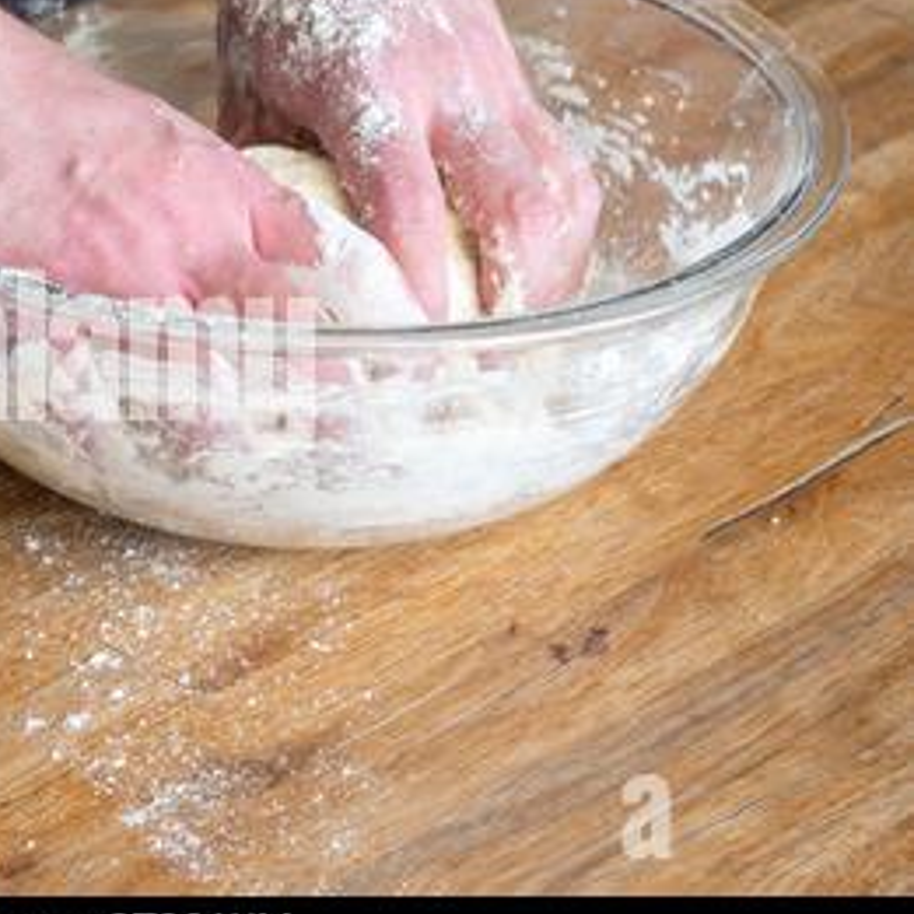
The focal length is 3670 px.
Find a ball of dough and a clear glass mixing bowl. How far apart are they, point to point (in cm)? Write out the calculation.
Ball of dough: pixel (362, 250), depth: about 103.0 cm
Clear glass mixing bowl: pixel (362, 393), depth: about 98.2 cm
Difference in the image plane: about 4.1 cm
Depth difference = 103.0 - 98.2 = 4.8 cm
Total distance = sqrt(difference in the image plane^2 + depth difference^2) = sqrt(4.1^2 + 4.8^2) = 6.3 cm
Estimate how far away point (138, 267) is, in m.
1.03
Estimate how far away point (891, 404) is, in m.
1.12
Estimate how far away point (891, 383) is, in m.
1.13
